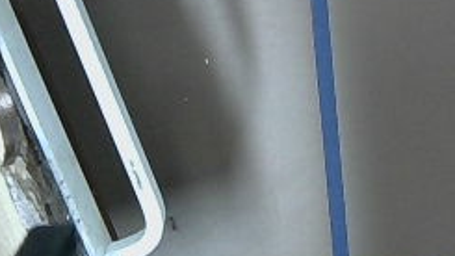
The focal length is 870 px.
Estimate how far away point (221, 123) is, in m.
0.52
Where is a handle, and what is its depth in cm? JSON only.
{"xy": [110, 255], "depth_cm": 36.4}
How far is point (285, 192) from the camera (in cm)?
52.4
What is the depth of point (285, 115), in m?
0.51
